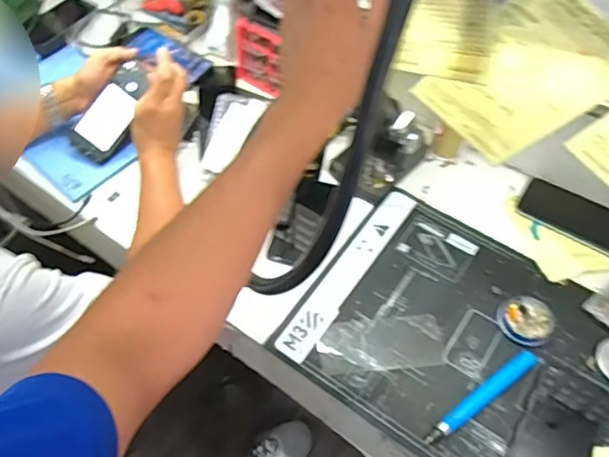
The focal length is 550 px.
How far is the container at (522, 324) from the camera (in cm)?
72.9
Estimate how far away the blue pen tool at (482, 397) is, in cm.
67.8
